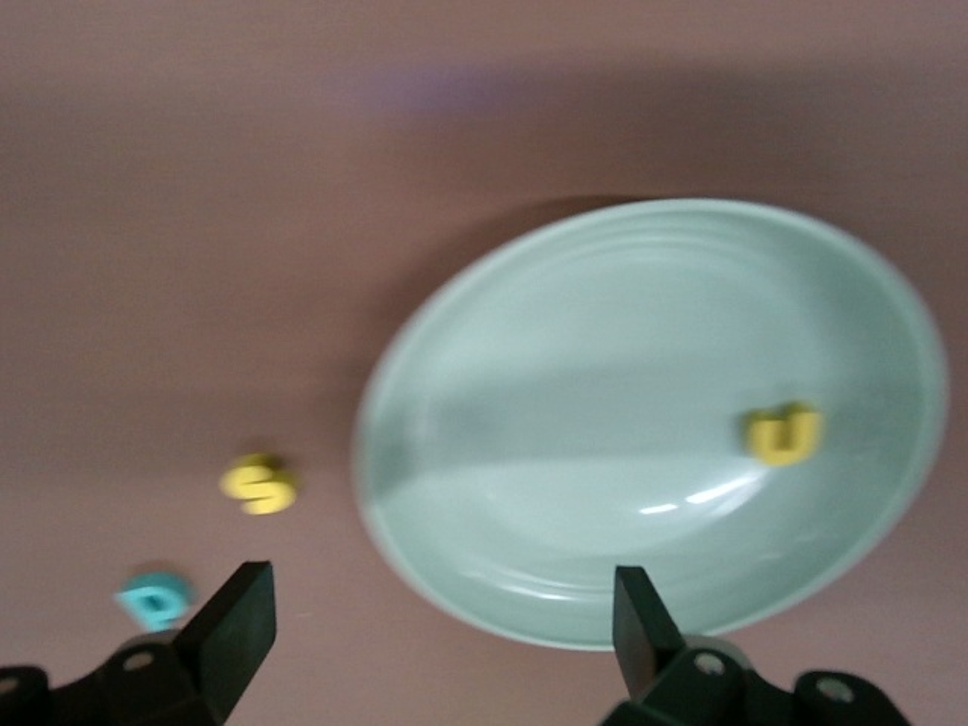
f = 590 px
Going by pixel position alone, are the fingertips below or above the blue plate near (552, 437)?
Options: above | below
below

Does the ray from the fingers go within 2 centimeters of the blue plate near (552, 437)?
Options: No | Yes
No

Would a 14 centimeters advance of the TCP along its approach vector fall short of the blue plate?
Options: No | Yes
No

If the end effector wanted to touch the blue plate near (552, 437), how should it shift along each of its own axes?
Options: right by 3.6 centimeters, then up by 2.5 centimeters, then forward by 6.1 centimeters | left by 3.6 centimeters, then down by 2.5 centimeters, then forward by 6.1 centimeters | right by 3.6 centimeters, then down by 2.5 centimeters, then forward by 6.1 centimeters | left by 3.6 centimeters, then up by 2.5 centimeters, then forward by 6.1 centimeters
right by 3.6 centimeters, then up by 2.5 centimeters, then forward by 6.1 centimeters

